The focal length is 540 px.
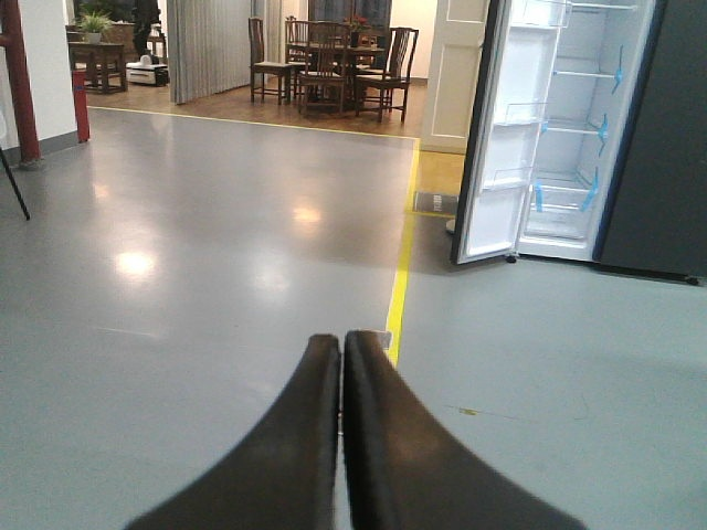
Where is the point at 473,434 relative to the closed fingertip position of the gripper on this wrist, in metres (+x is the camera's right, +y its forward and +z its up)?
(0.354, 1.337, -0.481)

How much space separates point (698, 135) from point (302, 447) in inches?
105.48

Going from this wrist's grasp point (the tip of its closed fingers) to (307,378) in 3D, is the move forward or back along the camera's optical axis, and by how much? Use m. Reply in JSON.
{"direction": "back", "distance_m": 0.024}

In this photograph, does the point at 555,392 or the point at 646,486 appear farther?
the point at 555,392

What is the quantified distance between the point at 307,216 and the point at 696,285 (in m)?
1.89

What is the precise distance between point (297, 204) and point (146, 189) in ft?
3.05

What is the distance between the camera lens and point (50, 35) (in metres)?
3.78

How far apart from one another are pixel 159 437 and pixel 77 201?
2048 mm

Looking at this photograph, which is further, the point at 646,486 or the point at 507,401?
the point at 507,401

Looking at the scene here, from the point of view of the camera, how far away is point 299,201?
128.69 inches

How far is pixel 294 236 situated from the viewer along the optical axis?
107.30 inches

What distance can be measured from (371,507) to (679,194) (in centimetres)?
270.7

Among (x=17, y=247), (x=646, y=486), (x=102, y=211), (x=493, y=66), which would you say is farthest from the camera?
(x=102, y=211)

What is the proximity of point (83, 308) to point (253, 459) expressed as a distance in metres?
2.09

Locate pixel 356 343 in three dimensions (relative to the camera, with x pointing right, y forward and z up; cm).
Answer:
(0.3, 11.0, -2.1)

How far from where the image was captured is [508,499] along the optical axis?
0.207ft

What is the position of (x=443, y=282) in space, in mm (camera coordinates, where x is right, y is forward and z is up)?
(442, 2331, -171)

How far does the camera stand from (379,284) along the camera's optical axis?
2.27m

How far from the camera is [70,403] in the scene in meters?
1.48

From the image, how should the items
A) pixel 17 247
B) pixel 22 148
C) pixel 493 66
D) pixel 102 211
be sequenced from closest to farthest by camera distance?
pixel 493 66, pixel 17 247, pixel 102 211, pixel 22 148

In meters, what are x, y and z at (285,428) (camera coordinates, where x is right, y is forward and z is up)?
(-0.008, 0.080, -0.027)

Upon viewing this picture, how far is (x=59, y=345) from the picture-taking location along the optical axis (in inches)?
68.19

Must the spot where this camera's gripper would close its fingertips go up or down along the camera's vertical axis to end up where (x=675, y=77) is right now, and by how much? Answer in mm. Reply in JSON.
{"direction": "up", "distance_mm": 690}

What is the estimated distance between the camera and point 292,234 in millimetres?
2741

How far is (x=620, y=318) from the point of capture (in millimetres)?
2117

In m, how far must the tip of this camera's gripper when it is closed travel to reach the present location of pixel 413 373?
1.64

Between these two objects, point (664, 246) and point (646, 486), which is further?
point (664, 246)
